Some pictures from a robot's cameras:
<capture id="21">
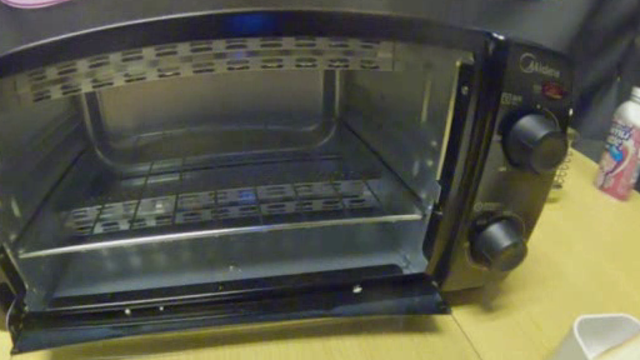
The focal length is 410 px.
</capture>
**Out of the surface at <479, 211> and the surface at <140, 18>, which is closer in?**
the surface at <140, 18>

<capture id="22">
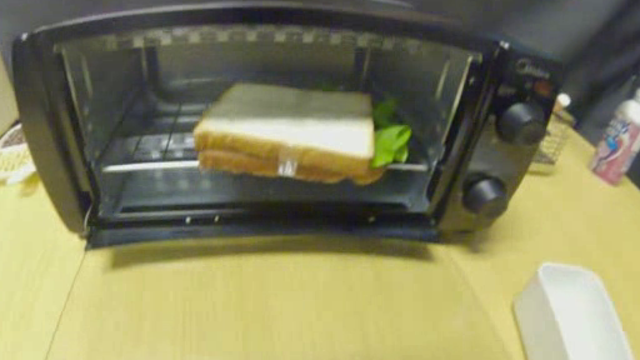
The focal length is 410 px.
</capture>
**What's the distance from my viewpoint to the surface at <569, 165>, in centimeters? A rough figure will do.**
57 cm

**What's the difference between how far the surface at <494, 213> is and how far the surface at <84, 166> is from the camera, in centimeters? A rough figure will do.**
6 cm

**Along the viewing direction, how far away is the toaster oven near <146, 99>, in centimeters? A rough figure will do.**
42 cm

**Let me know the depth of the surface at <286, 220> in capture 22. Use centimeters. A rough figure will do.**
30 cm

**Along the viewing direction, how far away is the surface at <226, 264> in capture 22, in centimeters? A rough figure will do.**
29 cm

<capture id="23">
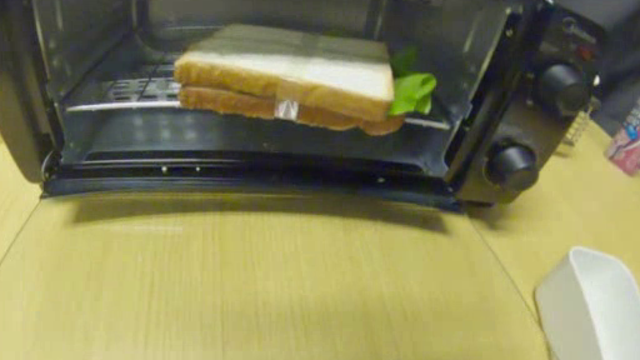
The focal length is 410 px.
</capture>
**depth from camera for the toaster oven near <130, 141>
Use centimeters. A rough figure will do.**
27 cm

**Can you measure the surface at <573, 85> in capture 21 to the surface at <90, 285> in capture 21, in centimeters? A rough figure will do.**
32 cm

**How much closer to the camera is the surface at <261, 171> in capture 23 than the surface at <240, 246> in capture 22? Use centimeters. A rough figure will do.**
6 cm

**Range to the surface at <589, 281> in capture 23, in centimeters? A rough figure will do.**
25 cm

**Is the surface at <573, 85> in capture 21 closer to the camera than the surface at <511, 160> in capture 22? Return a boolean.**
true

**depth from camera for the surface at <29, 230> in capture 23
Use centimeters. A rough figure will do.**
22 cm

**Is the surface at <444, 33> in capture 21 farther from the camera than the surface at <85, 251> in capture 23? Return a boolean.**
false

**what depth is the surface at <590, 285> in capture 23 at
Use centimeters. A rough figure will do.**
25 cm

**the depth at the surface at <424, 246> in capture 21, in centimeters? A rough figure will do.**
24 cm

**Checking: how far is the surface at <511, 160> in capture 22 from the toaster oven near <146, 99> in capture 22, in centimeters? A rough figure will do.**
36 cm

